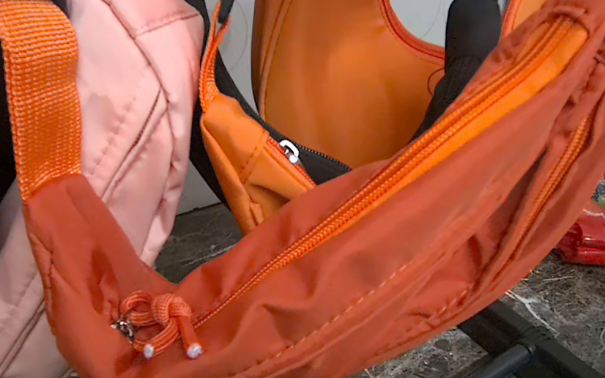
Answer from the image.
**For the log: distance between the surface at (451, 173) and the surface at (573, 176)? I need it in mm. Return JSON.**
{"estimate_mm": 84}

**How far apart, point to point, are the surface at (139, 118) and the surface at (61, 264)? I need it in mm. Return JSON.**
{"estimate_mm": 63}

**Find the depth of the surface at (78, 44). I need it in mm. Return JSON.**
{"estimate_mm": 185}

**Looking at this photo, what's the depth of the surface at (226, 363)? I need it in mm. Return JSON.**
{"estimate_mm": 158}

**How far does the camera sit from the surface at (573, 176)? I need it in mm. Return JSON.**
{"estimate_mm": 214}

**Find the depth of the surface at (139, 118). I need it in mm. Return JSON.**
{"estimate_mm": 198}

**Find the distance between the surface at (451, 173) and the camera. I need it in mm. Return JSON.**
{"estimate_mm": 164}

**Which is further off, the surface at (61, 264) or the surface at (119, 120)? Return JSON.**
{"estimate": "surface at (119, 120)"}

